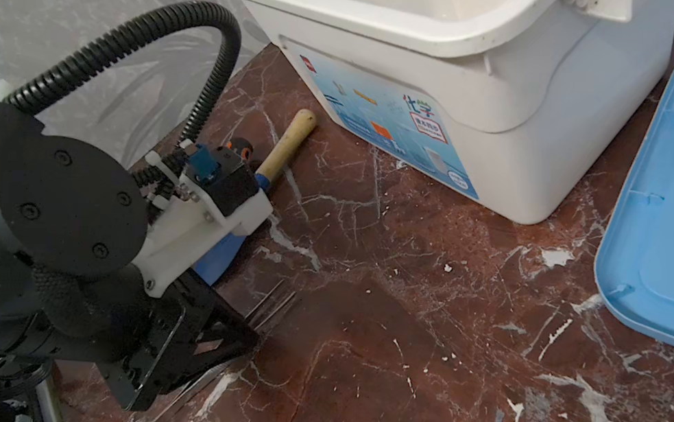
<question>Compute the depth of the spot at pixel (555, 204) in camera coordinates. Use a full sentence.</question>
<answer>From the viewpoint of this photo, the spot at pixel (555, 204) is 31.1 cm away.</answer>
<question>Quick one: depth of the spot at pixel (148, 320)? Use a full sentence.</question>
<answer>From where the picture was taken, the spot at pixel (148, 320) is about 29.8 cm away.</answer>
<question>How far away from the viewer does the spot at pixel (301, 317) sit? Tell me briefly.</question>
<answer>The depth of the spot at pixel (301, 317) is 37.9 cm.</answer>
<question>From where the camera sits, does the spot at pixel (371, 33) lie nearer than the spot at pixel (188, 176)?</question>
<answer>Yes</answer>
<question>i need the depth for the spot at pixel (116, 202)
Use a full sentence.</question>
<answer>The spot at pixel (116, 202) has a depth from the camera of 22.7 cm.</answer>
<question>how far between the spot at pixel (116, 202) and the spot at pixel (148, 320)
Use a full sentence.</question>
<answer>The real-world distance between the spot at pixel (116, 202) and the spot at pixel (148, 320) is approximately 9.6 cm.</answer>
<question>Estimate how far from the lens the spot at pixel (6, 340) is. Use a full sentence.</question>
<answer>The spot at pixel (6, 340) lies at roughly 25.5 cm from the camera.</answer>
